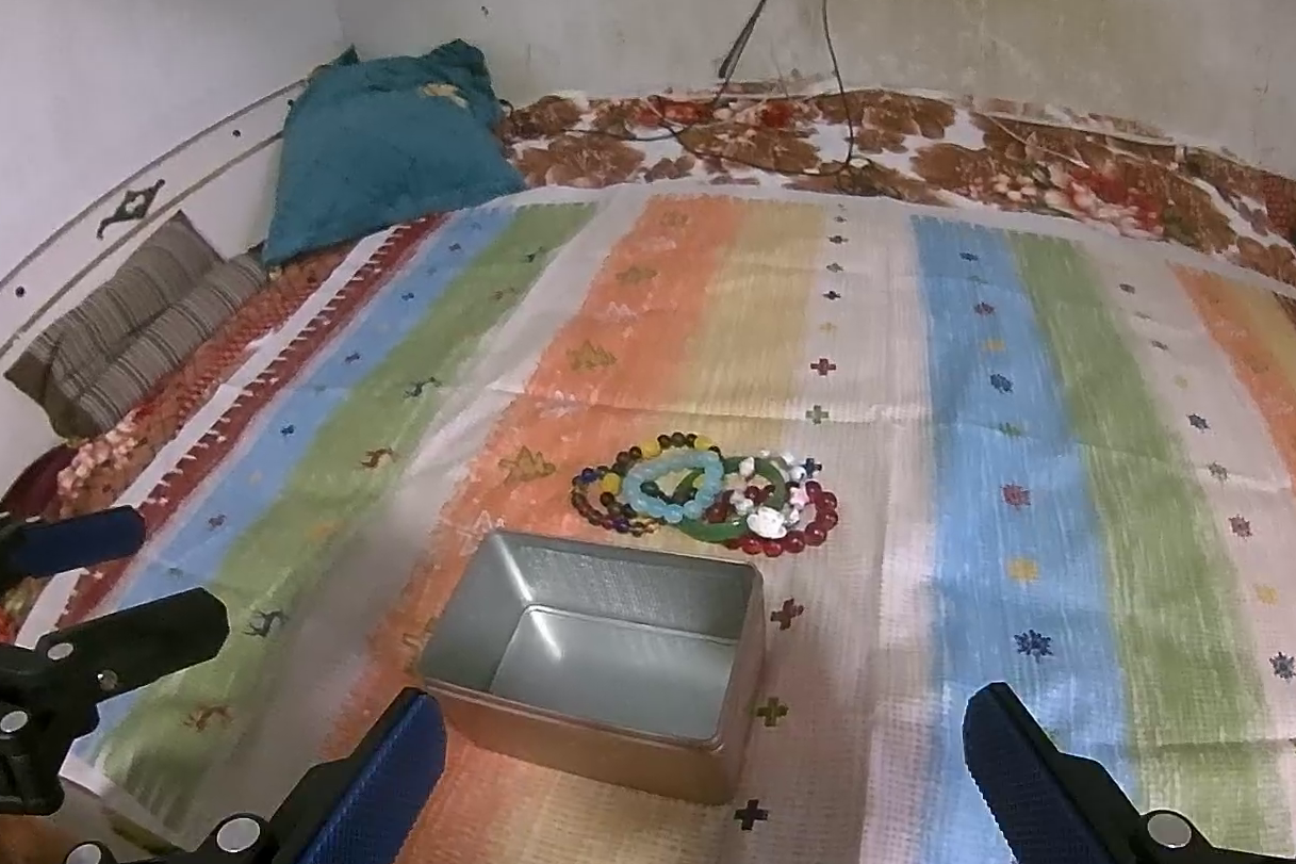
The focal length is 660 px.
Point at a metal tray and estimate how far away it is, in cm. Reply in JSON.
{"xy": [601, 662], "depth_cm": 33.6}
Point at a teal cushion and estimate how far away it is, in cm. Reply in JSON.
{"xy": [388, 143], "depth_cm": 74.5}
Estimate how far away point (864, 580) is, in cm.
36.2
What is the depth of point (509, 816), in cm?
28.0
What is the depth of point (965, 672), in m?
0.315
